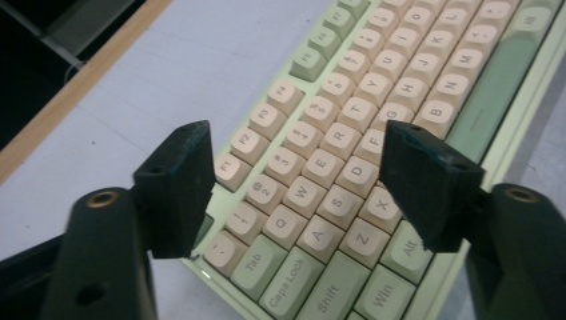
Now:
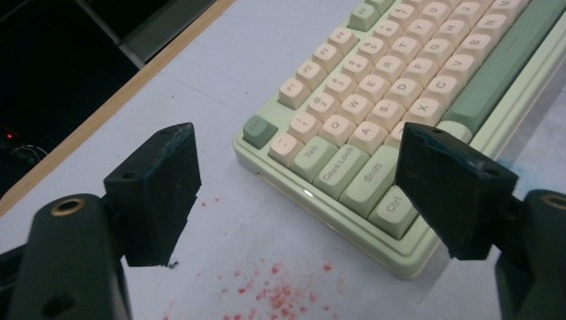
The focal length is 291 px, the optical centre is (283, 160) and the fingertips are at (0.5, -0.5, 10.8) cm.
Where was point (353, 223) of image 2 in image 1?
out of view
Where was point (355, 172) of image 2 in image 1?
[308, 292]
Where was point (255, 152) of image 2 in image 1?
[188, 263]
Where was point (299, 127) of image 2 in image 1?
[238, 226]
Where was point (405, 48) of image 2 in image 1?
[358, 114]
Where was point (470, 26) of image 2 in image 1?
[428, 87]
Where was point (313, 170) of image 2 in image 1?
[255, 290]
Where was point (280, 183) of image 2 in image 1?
[222, 298]
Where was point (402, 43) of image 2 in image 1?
[354, 106]
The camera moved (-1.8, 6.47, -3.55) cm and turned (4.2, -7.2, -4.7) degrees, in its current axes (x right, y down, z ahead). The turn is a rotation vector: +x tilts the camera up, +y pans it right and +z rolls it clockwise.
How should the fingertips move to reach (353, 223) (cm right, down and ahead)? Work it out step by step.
Match in image 1: out of view, so can't triangulate
Depth by eye ≈ 15.0 cm
Right of the camera = (x - centre x) * depth / focal length = (353 - 283) * 15.0 / 291 = 3.6 cm
Down from the camera = (y - centre y) * depth / focal length = (223 - 160) * 15.0 / 291 = 3.2 cm
From the fingertips = (right, down, depth) - fingertips = (3.6, 3.2, 15.0) - (0.5, -0.5, 10.8) = (3.1, 3.7, 4.2) cm
Between the fingers? no
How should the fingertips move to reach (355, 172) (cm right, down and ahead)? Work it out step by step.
Match in image 1: (308, 292)
Lens distortion: small
Without the rotation = (308, 292) rotated by (-4.2, 7.2, 4.7) degrees = (335, 324)
Parallax in y = 324 - 172 = 152 px
Pixels from centre = 324 - 160 = 164 px
Depth = (focal length * move down - pixels from centre * move ahead) / parallax = (291 * 6.47 - 164 * (-3.55)) / 152 = (1882.77 - (-582.2)) / 152 = 2464.97 / 152 = 16.2 cm
Right of the camera = (x - centre x) * depth / focal length = (355 - 283) * 16.2 / 291 = 4.0 cm
Down from the camera = (y - centre y) * depth / focal length = (172 - 160) * 16.2 / 291 = 0.7 cm
From the fingertips = (right, down, depth) - fingertips = (4.0, 0.7, 16.2) - (0.5, -0.5, 10.8) = (3.5, 1.2, 5.4) cm
Between the fingers? no
